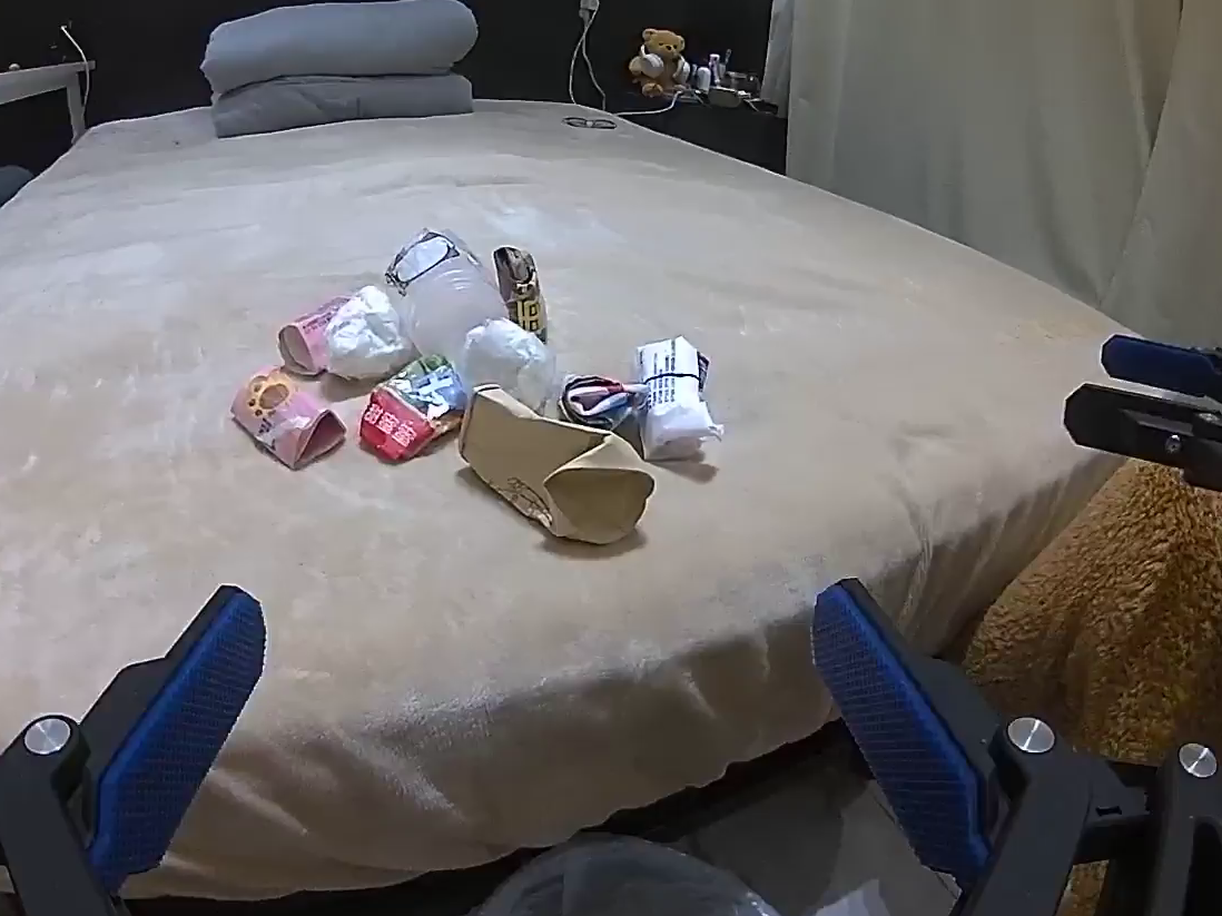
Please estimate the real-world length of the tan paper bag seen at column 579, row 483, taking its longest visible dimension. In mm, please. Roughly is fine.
97 mm
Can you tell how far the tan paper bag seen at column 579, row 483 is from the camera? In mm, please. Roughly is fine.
307 mm
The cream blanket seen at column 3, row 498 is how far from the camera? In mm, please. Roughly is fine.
278 mm
